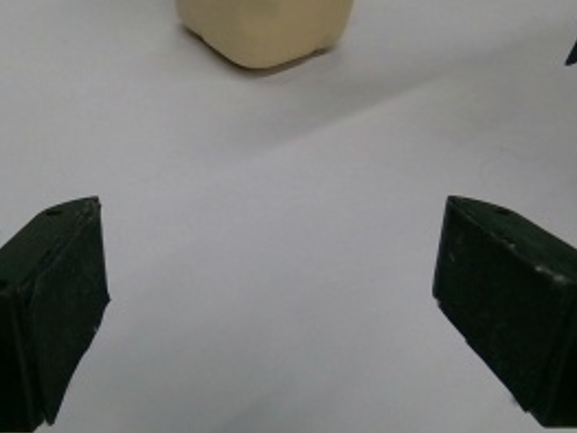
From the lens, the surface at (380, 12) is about 338 mm away.
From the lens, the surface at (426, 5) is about 355 mm away.
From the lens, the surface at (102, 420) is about 134 mm away.
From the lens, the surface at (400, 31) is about 323 mm away.
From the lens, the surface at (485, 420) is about 156 mm away.
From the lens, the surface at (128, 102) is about 232 mm away.
